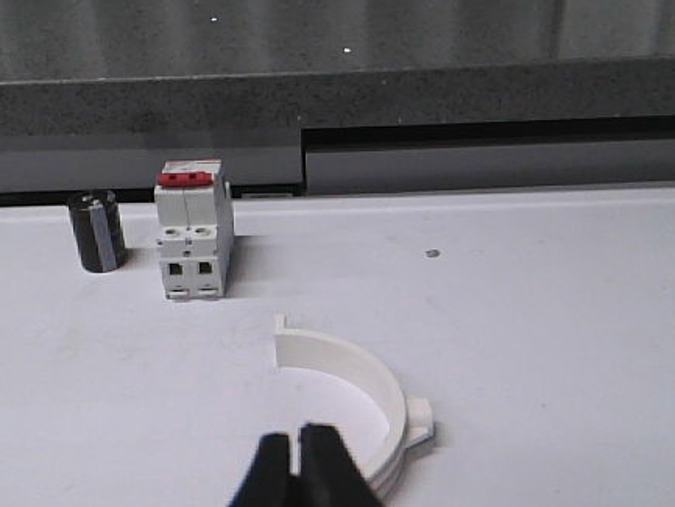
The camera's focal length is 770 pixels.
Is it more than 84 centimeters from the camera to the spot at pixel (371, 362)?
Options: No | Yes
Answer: No
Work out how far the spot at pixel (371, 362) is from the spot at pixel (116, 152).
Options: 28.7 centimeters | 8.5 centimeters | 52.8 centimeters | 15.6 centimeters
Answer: 28.7 centimeters
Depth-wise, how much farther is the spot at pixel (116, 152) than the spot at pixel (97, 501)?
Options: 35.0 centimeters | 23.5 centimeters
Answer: 23.5 centimeters
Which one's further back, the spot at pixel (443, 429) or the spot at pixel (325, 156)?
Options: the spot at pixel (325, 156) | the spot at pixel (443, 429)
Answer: the spot at pixel (325, 156)
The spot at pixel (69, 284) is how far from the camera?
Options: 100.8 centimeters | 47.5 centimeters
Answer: 47.5 centimeters
